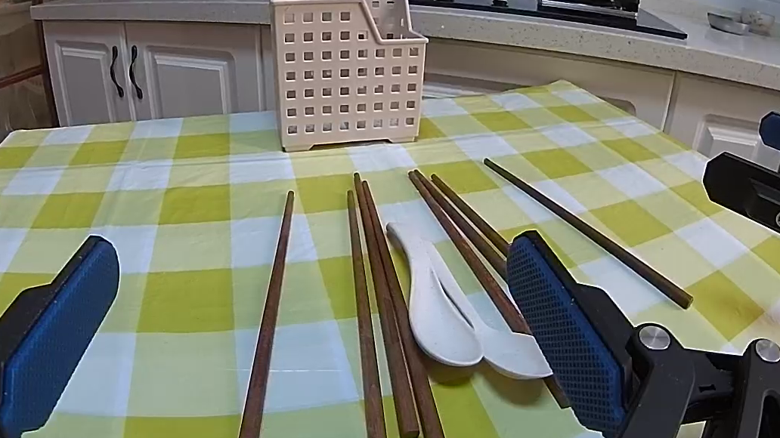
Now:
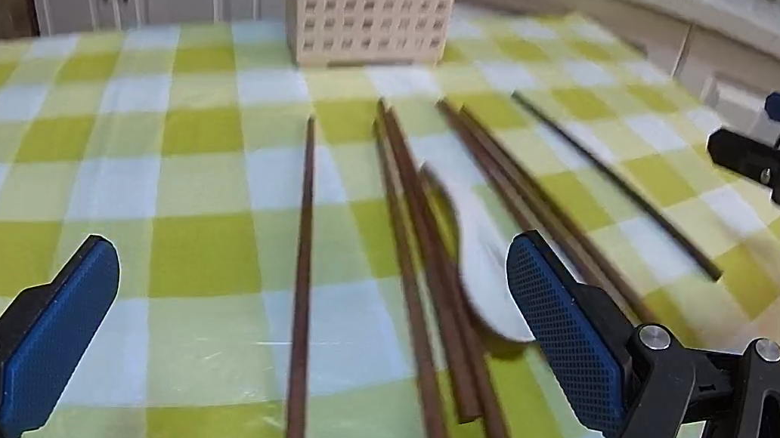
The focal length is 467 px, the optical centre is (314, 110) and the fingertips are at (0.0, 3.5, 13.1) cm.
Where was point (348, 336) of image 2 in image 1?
[306, 365]
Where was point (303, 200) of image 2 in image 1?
[276, 256]
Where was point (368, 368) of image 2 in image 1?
[321, 392]
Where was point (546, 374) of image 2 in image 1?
[493, 398]
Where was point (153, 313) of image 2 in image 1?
[139, 344]
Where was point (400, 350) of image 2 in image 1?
[351, 377]
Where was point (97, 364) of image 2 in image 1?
[88, 381]
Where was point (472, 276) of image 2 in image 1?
[423, 316]
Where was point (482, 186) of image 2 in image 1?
[443, 242]
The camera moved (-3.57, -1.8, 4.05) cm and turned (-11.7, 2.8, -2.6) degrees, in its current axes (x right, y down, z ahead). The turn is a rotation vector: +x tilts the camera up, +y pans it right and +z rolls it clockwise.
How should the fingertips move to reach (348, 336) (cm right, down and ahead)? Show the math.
In image 1: (306, 365)
Lens distortion: too large to triangulate
Estimated depth ≈ 19.2 cm
Right of the camera ≈ 1.6 cm
Down from the camera ≈ 10.2 cm
From the fingertips = (right, down, depth) − fingertips = (1.6, 10.2, 19.2) − (0.0, 3.5, 13.1) = (1.6, 6.7, 6.1) cm
Between the fingers? no
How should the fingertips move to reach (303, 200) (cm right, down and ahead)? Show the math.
In image 1: (276, 256)
Lens distortion: small
With the camera's turn undone = (276, 256) rotated by (11.7, -2.8, 2.6) degrees = (251, 155)
Shift in x = 251 − 303 = -52 px
Pixels from centre = 251 − 314 = -63 px
Depth = (focal length × move right − pixels from centre × move ahead) ÷ shift = (467 × (-3.57) − (-63) × 4.05) ÷ (-52) = (-1667.19 − (-255.15)) ÷ (-52) = -1412.04 ÷ (-52) = 27.2 cm
Right of the camera = (x − centre x) × depth ÷ focal length = (303 − 314) × 27.2 ÷ 467 = -0.6 cm
Down from the camera = (y − centre y) × depth ÷ focal length = (200 − 110) × 27.2 ÷ 467 = 5.2 cm
From the fingertips = (right, down, depth) − fingertips = (-0.6, 5.2, 27.2) − (0.0, 3.5, 13.1) = (-0.6, 1.7, 14.1) cm
Between the fingers? no
